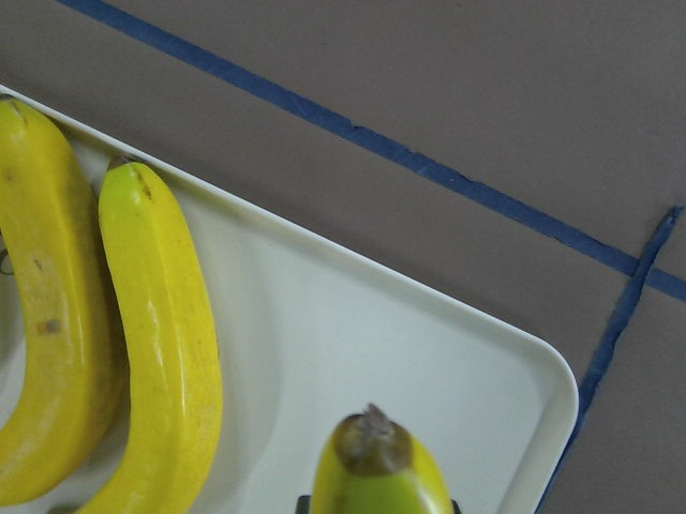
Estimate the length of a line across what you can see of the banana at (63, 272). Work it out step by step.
Physical size: about 15.8 cm
Endpoints: (63, 136), (63, 479)
Size in pixels = 479 - 136 = 343 px
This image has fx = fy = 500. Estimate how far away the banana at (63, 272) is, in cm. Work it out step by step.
Depth = focal length * physical size / size in pixels = 500 * 15.8 / 343 = 23.0 cm
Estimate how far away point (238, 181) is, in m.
0.250
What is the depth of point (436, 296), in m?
0.247
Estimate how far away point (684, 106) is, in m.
0.254
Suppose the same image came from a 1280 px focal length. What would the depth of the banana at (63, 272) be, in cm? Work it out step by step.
Depth = focal length * physical size / size in pixels = 1280 * 15.8 / 343 = 59.0 cm
